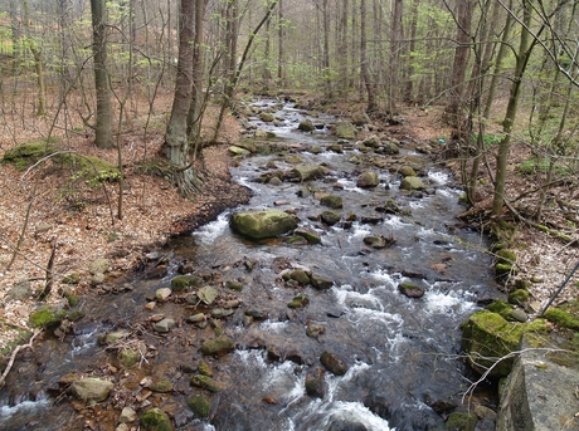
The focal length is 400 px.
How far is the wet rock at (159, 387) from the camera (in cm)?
576.6
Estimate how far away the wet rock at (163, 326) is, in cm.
694.1
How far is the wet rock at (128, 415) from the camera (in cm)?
524.6
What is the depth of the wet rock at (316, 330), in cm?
718.0
